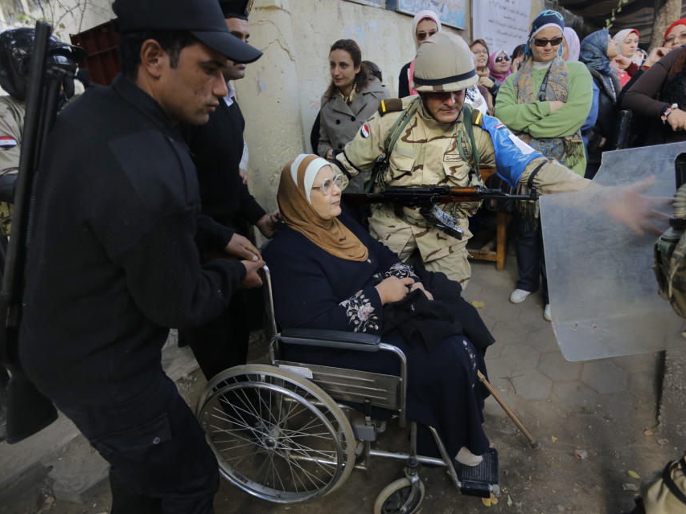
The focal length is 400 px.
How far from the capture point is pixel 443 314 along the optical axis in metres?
1.88

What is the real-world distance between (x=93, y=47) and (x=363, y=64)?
2577mm

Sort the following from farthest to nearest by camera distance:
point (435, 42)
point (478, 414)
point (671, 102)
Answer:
point (671, 102), point (435, 42), point (478, 414)

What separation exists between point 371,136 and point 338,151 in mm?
627

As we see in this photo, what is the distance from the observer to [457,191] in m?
2.38

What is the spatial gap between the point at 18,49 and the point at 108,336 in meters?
1.73

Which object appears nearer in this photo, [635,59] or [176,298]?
[176,298]

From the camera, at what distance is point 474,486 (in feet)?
6.17

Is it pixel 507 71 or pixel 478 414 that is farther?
pixel 507 71

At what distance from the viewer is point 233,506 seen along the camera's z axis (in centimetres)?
211

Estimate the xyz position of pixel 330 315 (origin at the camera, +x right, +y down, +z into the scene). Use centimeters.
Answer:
(-5, 27, 184)

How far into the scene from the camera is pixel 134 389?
50.0 inches

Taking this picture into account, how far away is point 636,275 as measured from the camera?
1.46 meters

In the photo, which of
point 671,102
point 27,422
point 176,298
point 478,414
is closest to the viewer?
point 176,298

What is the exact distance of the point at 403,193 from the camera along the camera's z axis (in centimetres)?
249

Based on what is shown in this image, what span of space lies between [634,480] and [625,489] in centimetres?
9

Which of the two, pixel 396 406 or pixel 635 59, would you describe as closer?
pixel 396 406

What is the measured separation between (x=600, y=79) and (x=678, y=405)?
292 cm

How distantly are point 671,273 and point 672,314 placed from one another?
0.45 m

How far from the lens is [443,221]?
242 cm

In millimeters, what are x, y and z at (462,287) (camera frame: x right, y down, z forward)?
(764, 197, 2494)

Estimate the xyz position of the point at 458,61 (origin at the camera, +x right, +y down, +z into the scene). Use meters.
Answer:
(0.61, -1.03, 2.07)

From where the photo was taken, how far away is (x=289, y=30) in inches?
124
